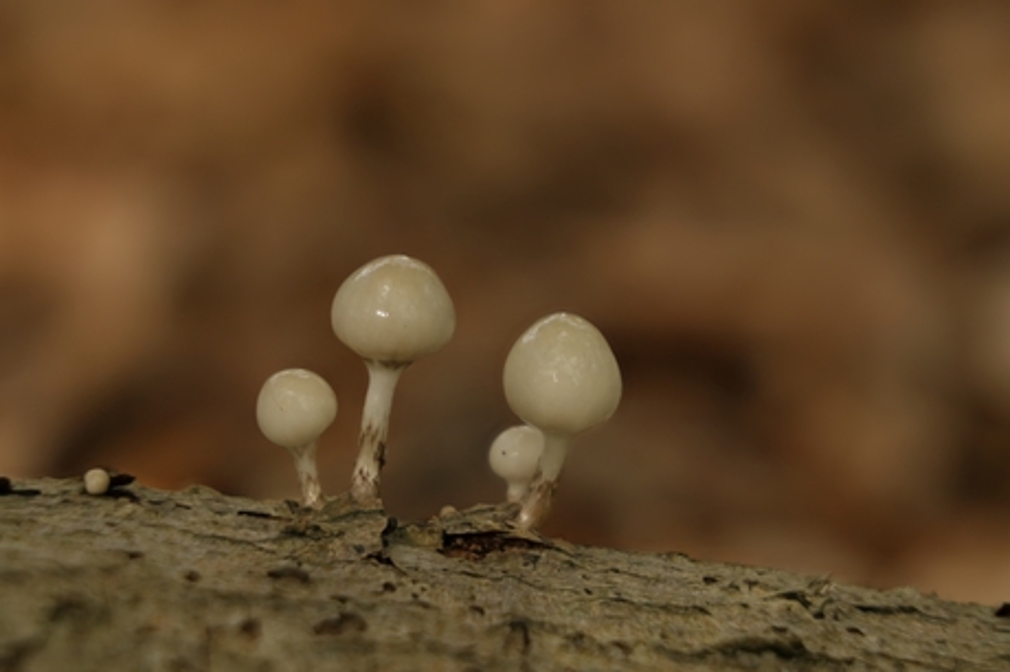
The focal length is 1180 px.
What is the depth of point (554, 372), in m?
0.132
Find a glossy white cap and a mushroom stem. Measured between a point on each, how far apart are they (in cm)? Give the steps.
Glossy white cap: pixel (563, 376), depth ≈ 13.2 cm
Mushroom stem: pixel (374, 429), depth ≈ 14.8 cm
Gap in the image plane ≈ 2.4 cm
Depth gap = 14.8 - 13.2 = 1.6 cm
Distance = sqrt(gap in the image plane^2 + depth gap^2) = sqrt(2.4^2 + 1.6^2) = 2.9 cm
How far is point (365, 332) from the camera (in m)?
0.140
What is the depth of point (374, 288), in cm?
13.9
